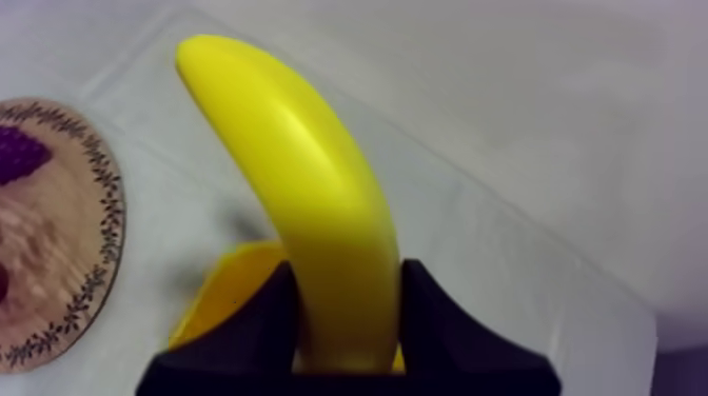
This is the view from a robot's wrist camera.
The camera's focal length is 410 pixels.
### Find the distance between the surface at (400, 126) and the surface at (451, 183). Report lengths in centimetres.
10

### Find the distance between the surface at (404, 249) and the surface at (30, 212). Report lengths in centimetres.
43

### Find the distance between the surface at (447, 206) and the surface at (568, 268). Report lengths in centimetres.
23

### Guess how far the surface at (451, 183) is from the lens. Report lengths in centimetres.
53

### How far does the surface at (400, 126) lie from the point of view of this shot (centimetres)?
53

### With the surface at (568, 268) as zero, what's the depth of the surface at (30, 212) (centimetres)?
-24

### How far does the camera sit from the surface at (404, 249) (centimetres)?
47

